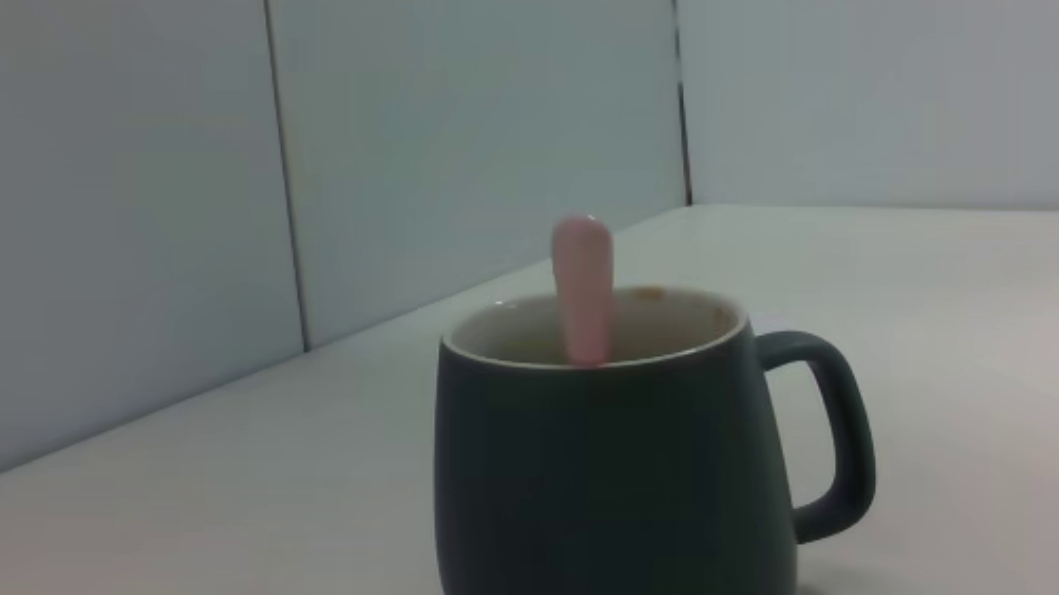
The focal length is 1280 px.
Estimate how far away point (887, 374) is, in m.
0.526
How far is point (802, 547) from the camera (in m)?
0.384
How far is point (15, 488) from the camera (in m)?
0.522
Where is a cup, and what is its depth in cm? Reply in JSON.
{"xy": [621, 496], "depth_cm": 29.6}
